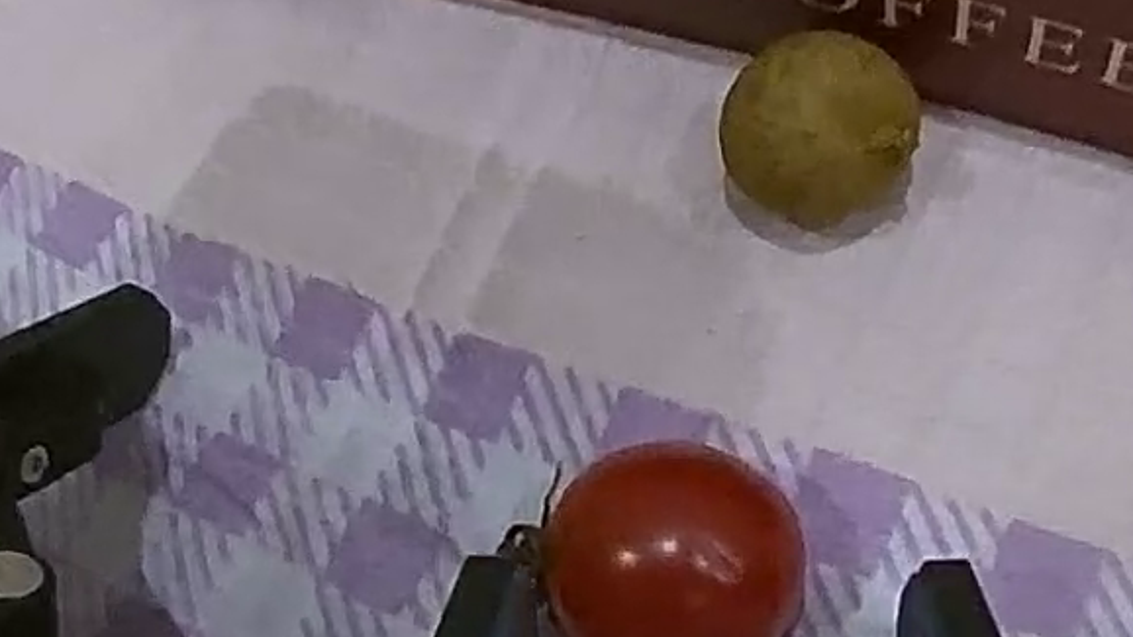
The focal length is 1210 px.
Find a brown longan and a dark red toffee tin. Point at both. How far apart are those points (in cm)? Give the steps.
Brown longan: at (820, 128), depth: about 14.8 cm
Dark red toffee tin: at (918, 26), depth: about 15.6 cm
Gap in the image plane: about 2.0 cm
Depth gap = 15.6 - 14.8 = 0.8 cm
Distance = sqrt(gap in the image plane^2 + depth gap^2) = sqrt(2.0^2 + 0.8^2) = 2.2 cm
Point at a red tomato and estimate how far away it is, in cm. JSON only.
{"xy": [677, 569], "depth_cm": 12.4}
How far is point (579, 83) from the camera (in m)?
0.178
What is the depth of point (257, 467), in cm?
15.7
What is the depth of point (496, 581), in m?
0.116
